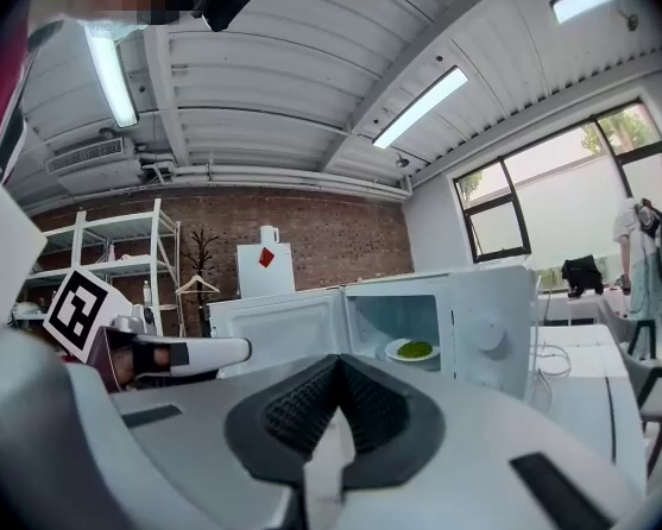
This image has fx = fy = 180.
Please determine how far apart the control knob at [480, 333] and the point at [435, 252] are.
Around 316.3 cm, point to point.
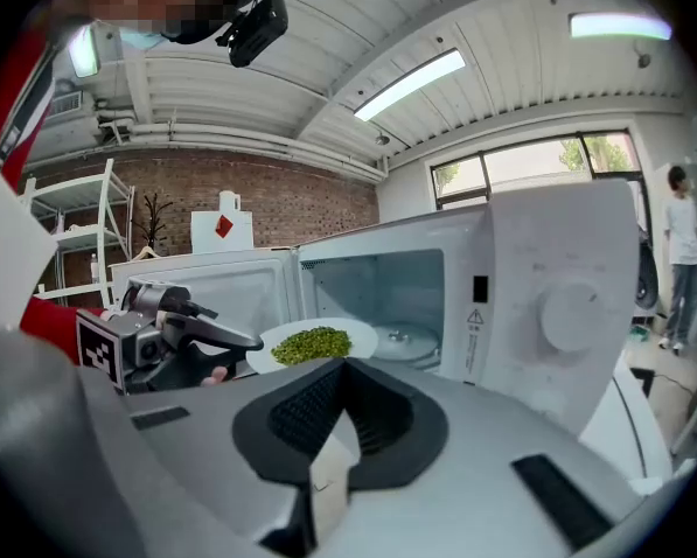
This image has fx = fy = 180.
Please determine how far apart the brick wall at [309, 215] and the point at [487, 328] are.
Around 255.3 cm, point to point.
